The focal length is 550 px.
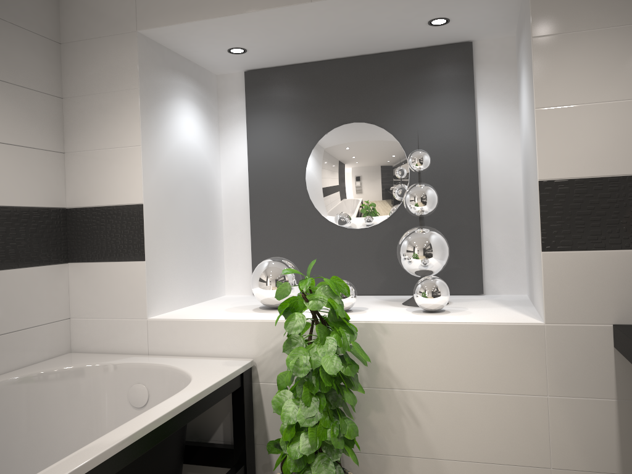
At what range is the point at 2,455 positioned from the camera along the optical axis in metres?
2.21

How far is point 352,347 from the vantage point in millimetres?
2167

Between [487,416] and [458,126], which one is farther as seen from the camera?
[458,126]

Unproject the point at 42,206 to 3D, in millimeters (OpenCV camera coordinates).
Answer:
(-1314, -61, 2633)

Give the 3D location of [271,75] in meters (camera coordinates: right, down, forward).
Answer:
(-0.27, -0.88, 3.34)

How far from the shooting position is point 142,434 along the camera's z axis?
64.8 inches

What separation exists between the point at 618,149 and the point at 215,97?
230 centimetres

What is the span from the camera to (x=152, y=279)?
2696 mm

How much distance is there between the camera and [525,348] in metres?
2.15

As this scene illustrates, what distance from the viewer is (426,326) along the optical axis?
2258 millimetres

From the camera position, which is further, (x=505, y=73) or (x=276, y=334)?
(x=505, y=73)

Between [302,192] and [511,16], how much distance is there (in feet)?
4.79

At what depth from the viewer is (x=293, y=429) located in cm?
202

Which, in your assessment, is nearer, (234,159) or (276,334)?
(276,334)

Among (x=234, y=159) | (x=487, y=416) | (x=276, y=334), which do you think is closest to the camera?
(x=487, y=416)

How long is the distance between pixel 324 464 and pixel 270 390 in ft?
1.69

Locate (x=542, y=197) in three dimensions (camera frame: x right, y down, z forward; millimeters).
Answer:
(881, -83, 2131)

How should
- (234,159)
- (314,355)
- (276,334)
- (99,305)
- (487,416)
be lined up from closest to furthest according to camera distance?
(314,355)
(487,416)
(276,334)
(99,305)
(234,159)

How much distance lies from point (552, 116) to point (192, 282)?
2.01 metres

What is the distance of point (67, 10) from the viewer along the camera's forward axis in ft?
9.12

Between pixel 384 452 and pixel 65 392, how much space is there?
1.43 meters

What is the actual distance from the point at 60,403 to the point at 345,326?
4.39 ft

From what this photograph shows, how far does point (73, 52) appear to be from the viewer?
109 inches
